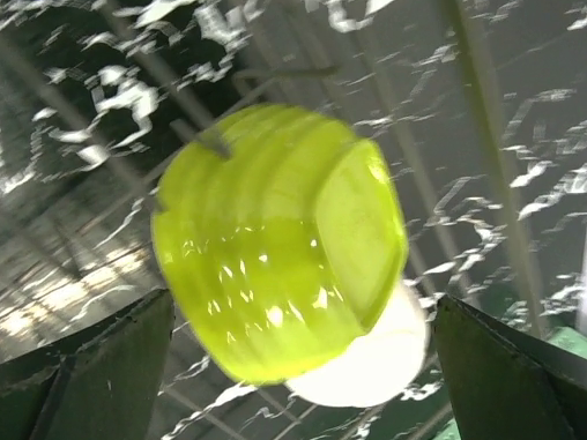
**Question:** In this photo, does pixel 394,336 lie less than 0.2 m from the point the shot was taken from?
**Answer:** No

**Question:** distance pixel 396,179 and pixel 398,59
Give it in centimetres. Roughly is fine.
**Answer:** Approx. 7 cm

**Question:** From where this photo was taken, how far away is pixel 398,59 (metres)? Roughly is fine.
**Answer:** Approx. 0.24 m

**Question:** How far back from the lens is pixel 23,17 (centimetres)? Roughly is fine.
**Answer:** Approx. 17 cm

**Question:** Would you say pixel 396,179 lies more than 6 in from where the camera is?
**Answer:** Yes

